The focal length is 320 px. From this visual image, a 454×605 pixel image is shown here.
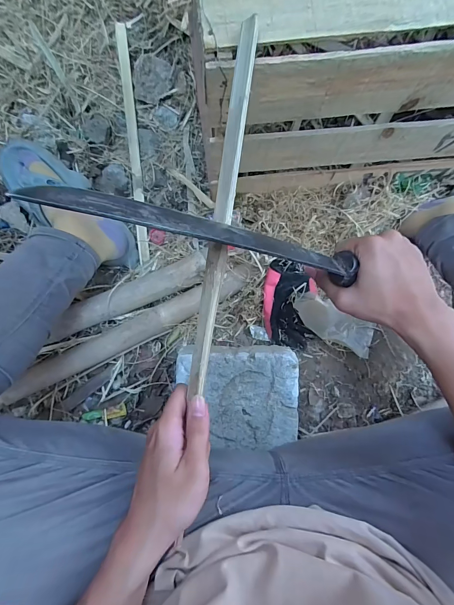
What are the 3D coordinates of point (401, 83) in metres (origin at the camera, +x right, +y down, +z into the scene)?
(0.190, -0.239, 0.343)

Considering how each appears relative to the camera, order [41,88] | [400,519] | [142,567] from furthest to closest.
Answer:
[41,88] → [400,519] → [142,567]

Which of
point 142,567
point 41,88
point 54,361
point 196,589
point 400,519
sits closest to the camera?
point 142,567

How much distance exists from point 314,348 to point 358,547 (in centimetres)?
35.5

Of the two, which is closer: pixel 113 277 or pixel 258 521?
pixel 258 521

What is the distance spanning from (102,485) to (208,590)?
0.427 ft

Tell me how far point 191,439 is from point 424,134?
0.504 m

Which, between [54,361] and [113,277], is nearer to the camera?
[54,361]

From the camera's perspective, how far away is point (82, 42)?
65.4 cm

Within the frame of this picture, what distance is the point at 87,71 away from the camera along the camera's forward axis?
25.55 inches

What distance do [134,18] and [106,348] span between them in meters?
0.686

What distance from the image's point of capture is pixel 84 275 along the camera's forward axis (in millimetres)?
513

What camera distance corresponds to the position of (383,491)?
32.3 cm

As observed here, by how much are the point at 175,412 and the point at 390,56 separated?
0.399 metres

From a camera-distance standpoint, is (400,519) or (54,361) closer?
(400,519)

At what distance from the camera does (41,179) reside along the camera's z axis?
1.779ft

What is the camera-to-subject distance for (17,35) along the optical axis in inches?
25.01

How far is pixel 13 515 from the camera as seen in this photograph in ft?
0.889

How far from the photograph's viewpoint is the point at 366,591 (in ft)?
0.798

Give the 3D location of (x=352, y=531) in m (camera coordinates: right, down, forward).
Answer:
(0.117, 0.214, 0.295)

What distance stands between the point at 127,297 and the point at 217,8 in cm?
41.8

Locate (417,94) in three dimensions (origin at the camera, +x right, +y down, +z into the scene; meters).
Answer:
(0.221, -0.241, 0.366)

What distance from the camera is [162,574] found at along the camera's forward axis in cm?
30.3
